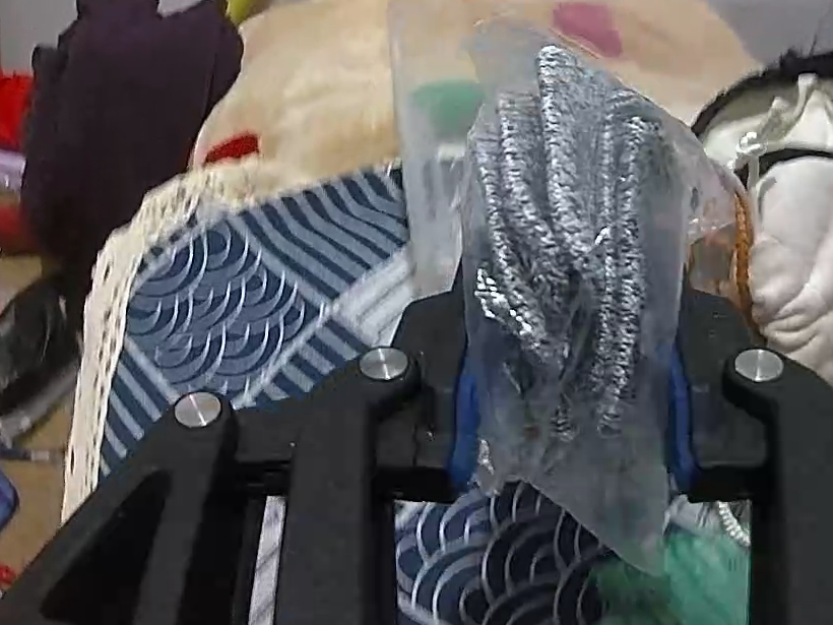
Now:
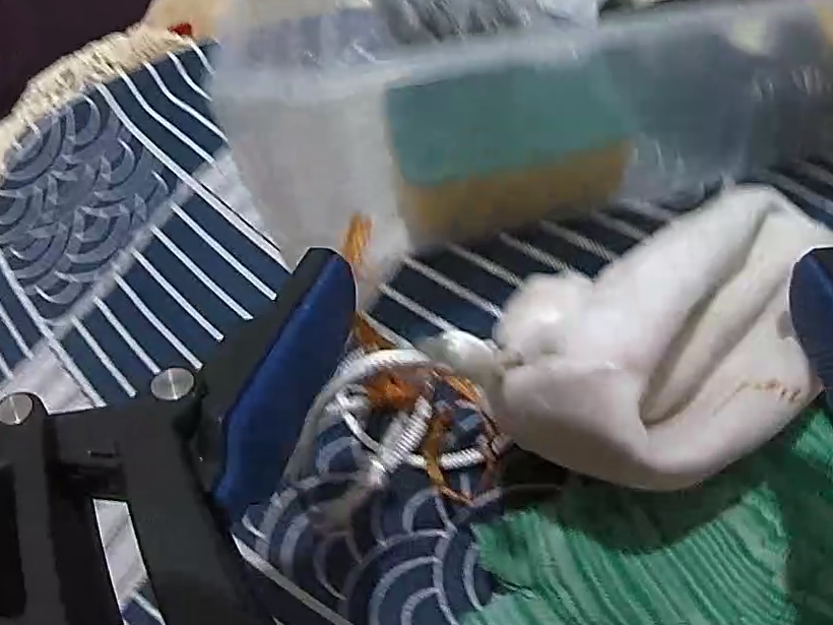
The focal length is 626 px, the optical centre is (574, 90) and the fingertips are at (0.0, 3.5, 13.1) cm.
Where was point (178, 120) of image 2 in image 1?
[309, 252]
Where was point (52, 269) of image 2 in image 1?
[197, 374]
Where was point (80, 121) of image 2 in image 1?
[213, 246]
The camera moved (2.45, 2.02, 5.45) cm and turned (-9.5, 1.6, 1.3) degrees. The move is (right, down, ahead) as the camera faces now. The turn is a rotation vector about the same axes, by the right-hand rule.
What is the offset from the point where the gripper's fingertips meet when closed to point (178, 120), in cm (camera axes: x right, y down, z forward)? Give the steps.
In image 1: (309, 252)
Lens distortion: too large to triangulate
Depth ≈ 19.4 cm
Right of the camera ≈ -14.4 cm
Down from the camera ≈ 1.1 cm
Offset = (right, down, depth) − fingertips = (-14.4, 1.1, 19.4) − (0.0, 3.5, 13.1) = (-14.4, -2.4, 6.3) cm
Between the fingers? no
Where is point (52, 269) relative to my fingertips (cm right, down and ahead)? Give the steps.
In image 1: (197, 374)
Lens distortion: too large to triangulate
Depth ≈ 14.2 cm
Right of the camera ≈ -16.8 cm
Down from the camera ≈ 5.8 cm
Offset = (right, down, depth) − fingertips = (-16.8, 5.8, 14.2) − (0.0, 3.5, 13.1) = (-16.8, 2.3, 1.1) cm
Between the fingers? no
